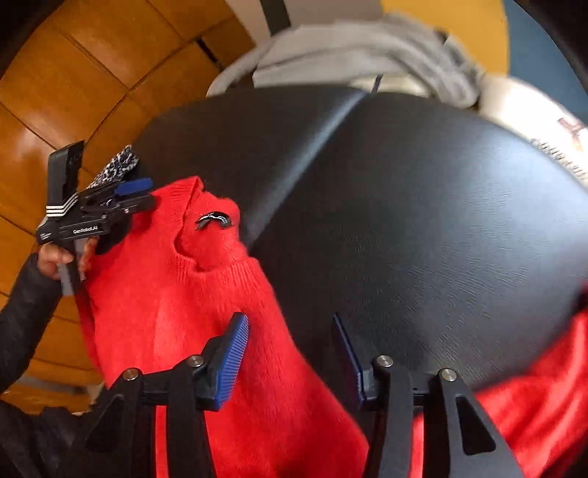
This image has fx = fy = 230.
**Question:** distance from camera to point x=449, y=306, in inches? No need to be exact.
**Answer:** Point x=449, y=306 sits about 4 in away.

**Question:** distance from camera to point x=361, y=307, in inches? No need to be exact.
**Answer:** Point x=361, y=307 sits about 5 in away.

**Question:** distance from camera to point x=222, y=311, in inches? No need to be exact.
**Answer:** Point x=222, y=311 sits about 5 in away.

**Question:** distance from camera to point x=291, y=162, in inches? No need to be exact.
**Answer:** Point x=291, y=162 sits about 8 in away.

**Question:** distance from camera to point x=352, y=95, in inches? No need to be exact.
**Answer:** Point x=352, y=95 sits about 8 in away.

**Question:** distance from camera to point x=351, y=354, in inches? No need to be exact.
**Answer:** Point x=351, y=354 sits about 3 in away.

